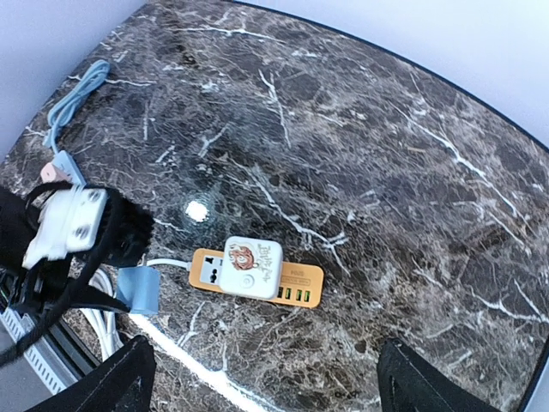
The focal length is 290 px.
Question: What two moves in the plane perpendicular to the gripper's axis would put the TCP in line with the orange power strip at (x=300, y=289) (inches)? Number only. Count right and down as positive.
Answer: 1.5, 5.5

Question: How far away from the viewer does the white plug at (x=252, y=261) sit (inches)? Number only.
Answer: 11.1

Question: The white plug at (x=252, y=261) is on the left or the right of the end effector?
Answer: left

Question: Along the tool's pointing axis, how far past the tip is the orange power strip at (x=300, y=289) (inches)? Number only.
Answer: 7.5

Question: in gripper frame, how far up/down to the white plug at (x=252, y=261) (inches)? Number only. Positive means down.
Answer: 3.2

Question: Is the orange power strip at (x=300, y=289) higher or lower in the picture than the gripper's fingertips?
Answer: higher

